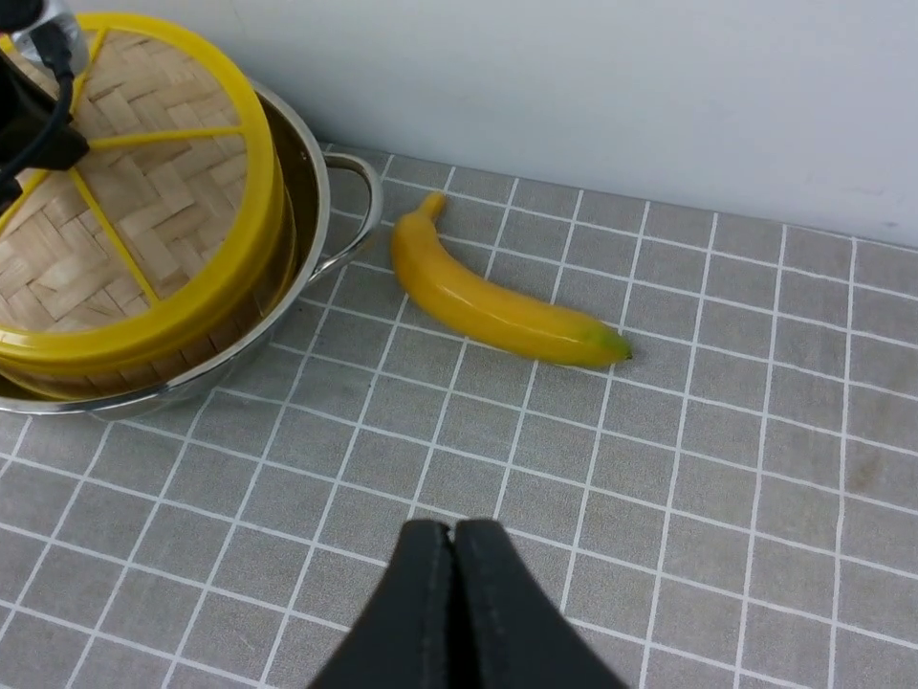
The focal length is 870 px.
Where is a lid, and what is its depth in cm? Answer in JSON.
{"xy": [55, 283], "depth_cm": 48.1}
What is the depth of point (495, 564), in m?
0.101
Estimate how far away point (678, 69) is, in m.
0.535
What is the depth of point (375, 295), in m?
0.592
